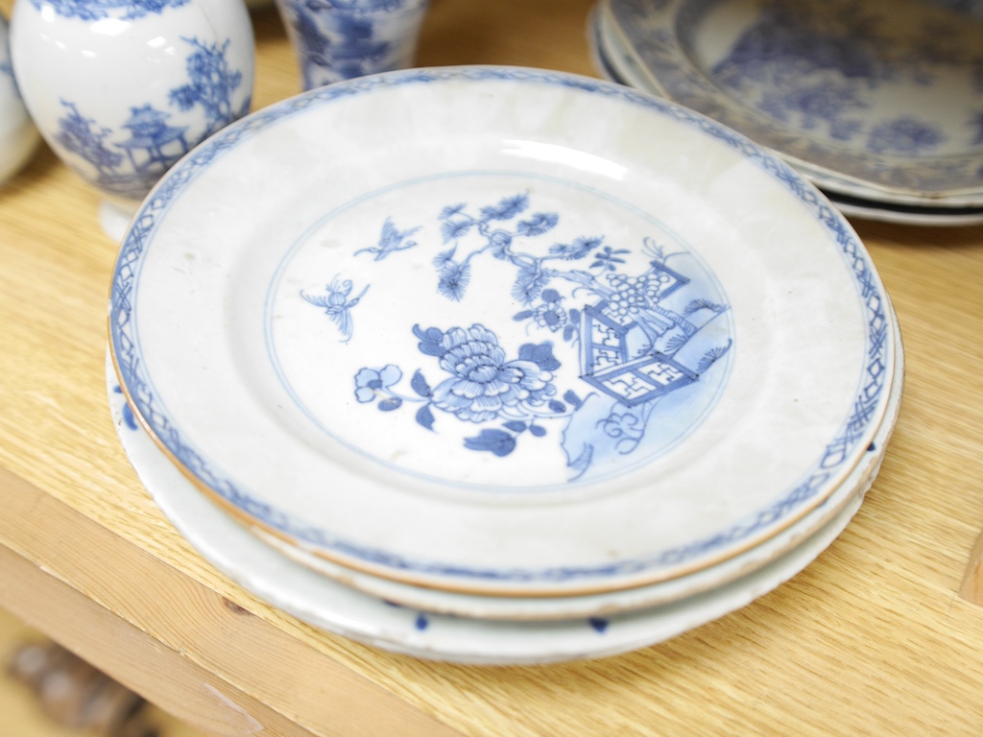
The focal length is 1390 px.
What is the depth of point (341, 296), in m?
0.420
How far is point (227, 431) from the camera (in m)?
0.355
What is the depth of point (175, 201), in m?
0.412
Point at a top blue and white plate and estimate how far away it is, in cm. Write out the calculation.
Position in the image: (498, 332)
Opposite edges: (115, 297), (894, 362)
Span in pixels = √((894 − 115)² + (362 − 297)²) = 782 px
True span ≈ 22.8 cm
Depth = focal length × true span ÷ span in pixels = 1390 × 22.8 ÷ 782 = 40.5 cm
